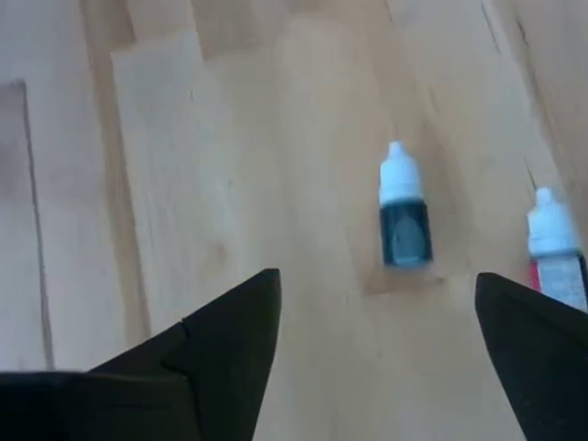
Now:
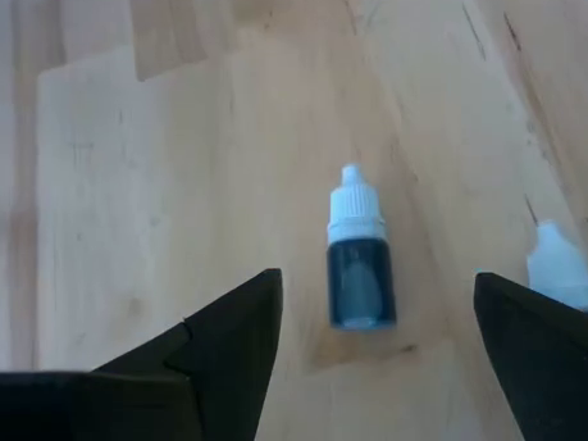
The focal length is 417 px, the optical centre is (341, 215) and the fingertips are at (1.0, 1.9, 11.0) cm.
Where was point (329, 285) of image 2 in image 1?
[382, 235]
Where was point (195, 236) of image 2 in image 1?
[265, 196]
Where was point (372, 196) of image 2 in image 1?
[413, 166]
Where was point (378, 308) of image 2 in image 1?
[422, 250]
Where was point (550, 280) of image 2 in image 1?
[543, 229]
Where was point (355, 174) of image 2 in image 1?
[399, 149]
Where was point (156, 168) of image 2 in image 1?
[227, 138]
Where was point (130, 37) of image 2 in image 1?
[191, 21]
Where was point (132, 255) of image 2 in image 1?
[214, 212]
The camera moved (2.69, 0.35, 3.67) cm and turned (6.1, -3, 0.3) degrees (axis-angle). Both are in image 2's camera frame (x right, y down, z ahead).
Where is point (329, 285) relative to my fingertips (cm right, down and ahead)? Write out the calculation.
Match in image 1: (382, 235)
Lens distortion: small
With the camera's turn undone = (382, 235) rotated by (-6.1, 3, -0.3) degrees = (405, 280)
Disparity in x = 405 - 329 = 76 px
Pixels from centre = 405 - 341 = 64 px
Depth = (focal length × move right - pixels from centre × move ahead) / disparity = (417 × 2.69 - 64 × 3.67) / 76 = (1121.73 - 234.88) / 76 = 886.85 / 76 = 11.7 cm
Right of the camera = (x - centre x) × depth / focal length = (329 - 341) × 11.7 / 417 = -0.3 cm
Down from the camera = (y - centre y) × depth / focal length = (285 - 215) × 11.7 / 417 = 2.0 cm
Offset = (right, down, depth) - fingertips = (-0.3, 2.0, 11.7) - (1.0, 1.9, 11.0) = (-1.3, 0.1, 0.7) cm
If I closed now, would that point be between the fingertips? maybe
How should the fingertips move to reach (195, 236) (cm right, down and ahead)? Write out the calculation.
Match in image 1: (265, 196)
Lens distortion: small
With the camera's turn undone = (265, 196) rotated by (-6.1, 3, -0.3) degrees = (287, 241)
Disparity in x = 287 - 195 = 92 px
Pixels from centre = 287 - 341 = -54 px
Depth = (focal length × move right - pixels from centre × move ahead) / disparity = (417 × 2.69 - (-54) × 3.67) / 92 = (1121.73 - (-198.18)) / 92 = 1319.91 / 92 = 14.3 cm
Right of the camera = (x - centre x) × depth / focal length = (195 - 341) × 14.3 / 417 = -5.0 cm
Down from the camera = (y - centre y) × depth / focal length = (236 - 215) × 14.3 / 417 = 0.7 cm
Offset = (right, down, depth) - fingertips = (-5.0, 0.7, 14.3) - (1.0, 1.9, 11.0) = (-6.0, -1.2, 3.3) cm
If I closed now, would that point be between the fingertips? no
